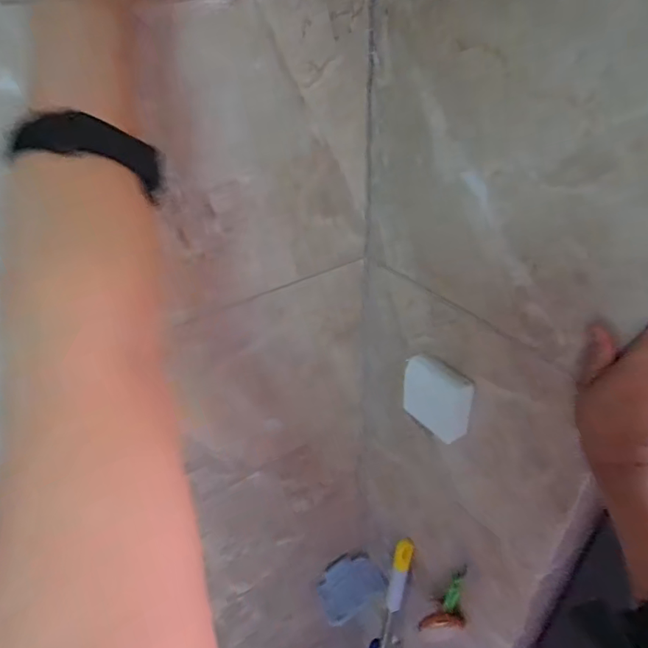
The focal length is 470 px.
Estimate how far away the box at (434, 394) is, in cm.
60.0
